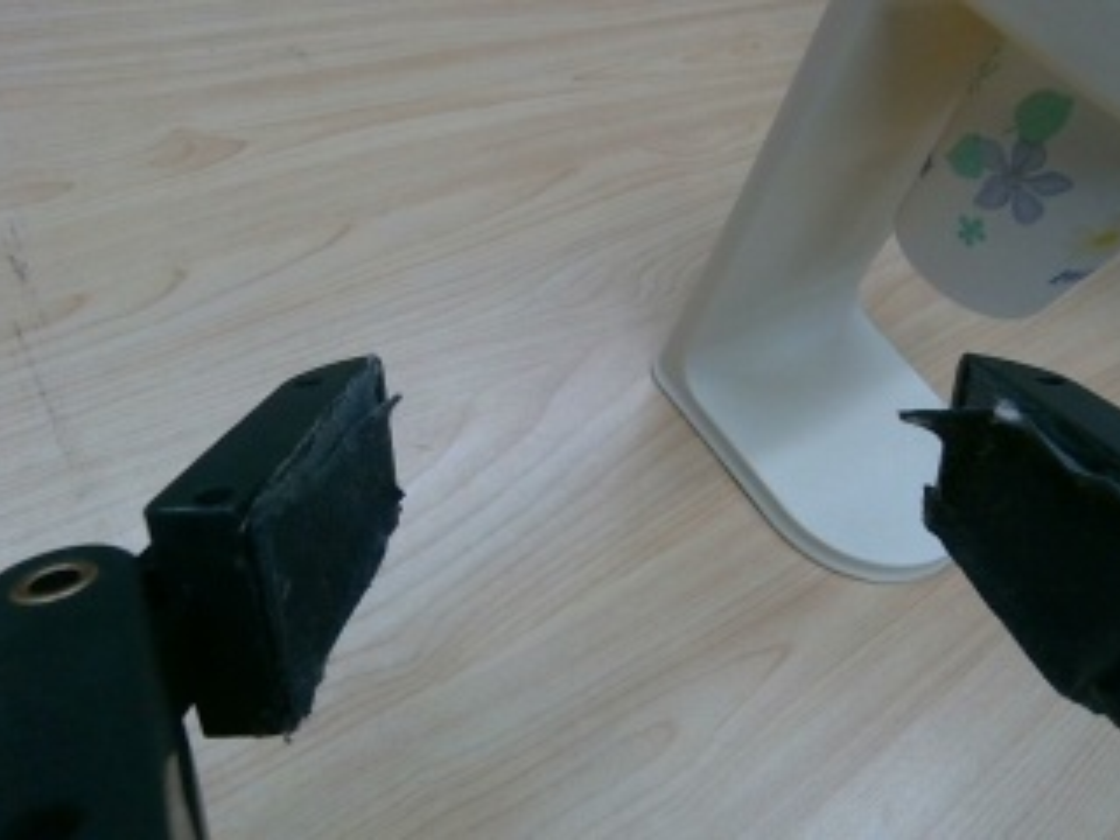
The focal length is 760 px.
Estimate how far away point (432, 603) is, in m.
0.23
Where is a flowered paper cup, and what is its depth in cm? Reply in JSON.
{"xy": [1044, 183], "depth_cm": 18.1}
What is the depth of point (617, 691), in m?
0.23
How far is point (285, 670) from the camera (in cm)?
7.7
